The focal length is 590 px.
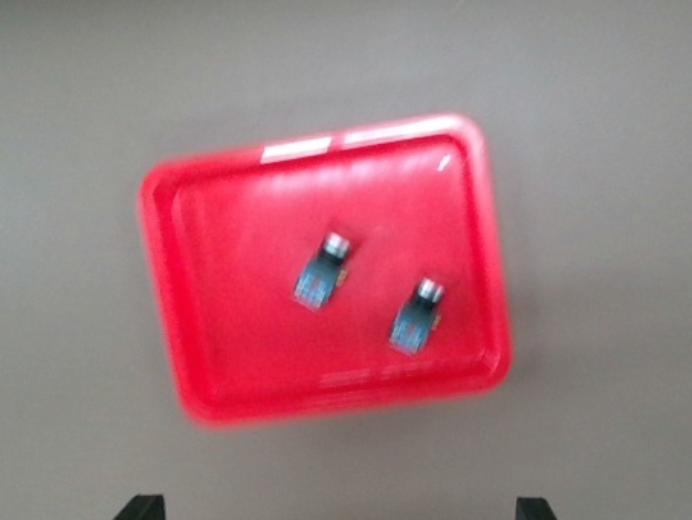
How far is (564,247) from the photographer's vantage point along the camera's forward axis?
0.568 m

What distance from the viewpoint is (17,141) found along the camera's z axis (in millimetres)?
620

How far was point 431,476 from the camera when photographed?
0.606m

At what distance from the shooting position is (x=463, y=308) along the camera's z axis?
0.583 meters

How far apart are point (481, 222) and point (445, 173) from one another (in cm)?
6.3

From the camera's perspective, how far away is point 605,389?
57.7 cm

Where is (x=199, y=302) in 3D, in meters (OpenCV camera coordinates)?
(-0.149, 0.043, 0.612)

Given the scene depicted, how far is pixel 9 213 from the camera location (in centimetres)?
62.9

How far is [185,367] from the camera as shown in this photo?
1.950 feet

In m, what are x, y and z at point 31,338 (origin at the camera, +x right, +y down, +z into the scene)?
(-0.333, 0.084, 0.641)

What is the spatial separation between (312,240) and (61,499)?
0.403 meters

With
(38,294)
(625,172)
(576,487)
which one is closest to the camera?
(625,172)

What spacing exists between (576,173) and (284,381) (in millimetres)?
356

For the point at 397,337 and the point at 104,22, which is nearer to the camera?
the point at 397,337

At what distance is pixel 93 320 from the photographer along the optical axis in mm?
631

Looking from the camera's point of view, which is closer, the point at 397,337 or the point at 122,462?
the point at 397,337

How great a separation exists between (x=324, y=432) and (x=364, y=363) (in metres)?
0.087

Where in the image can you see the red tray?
(231, 347)
